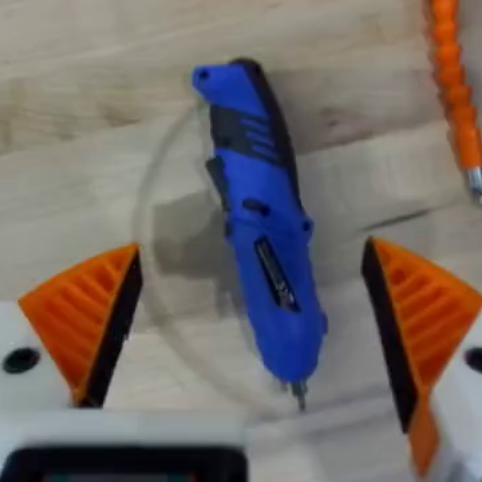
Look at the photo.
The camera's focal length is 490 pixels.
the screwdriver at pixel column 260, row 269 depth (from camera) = 12 inches
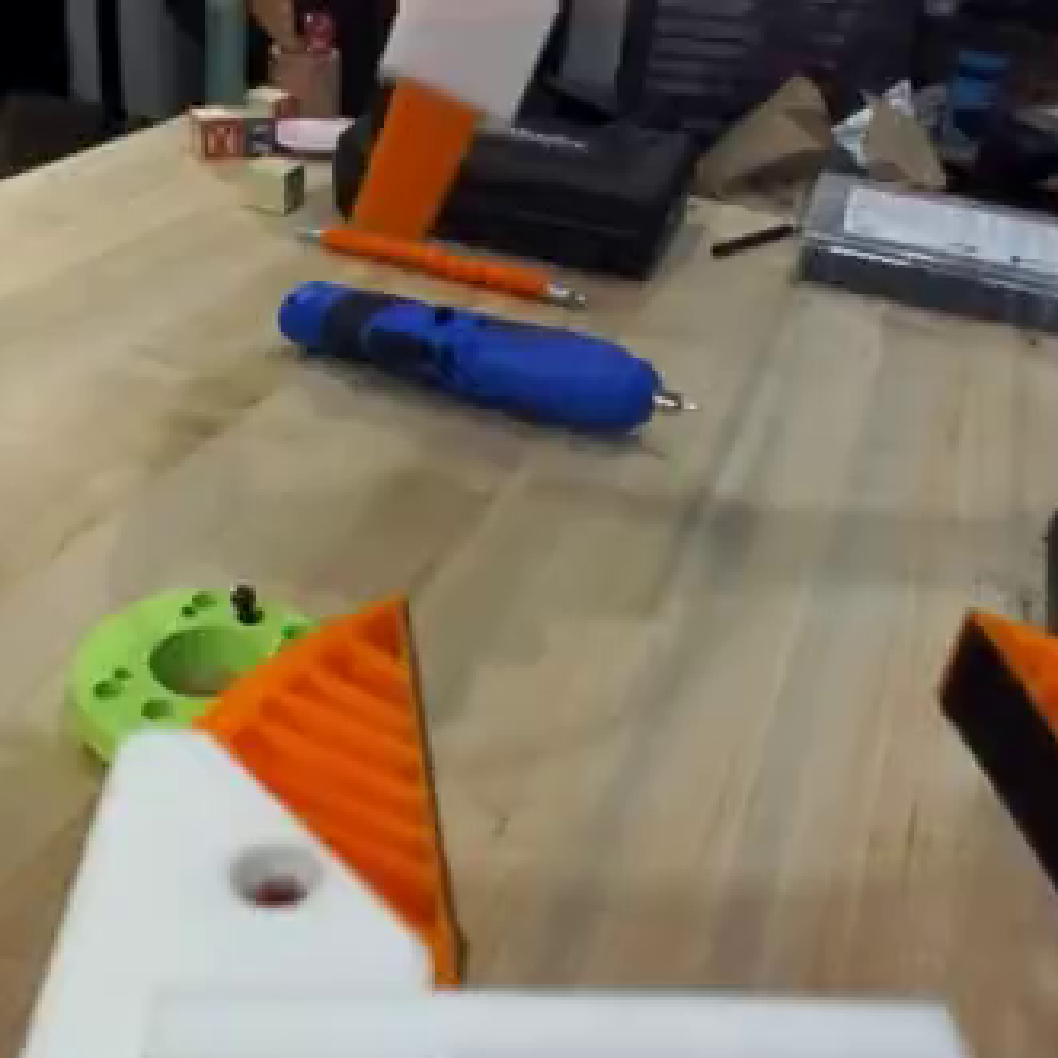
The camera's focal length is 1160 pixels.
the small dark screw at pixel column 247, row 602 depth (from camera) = 16 inches
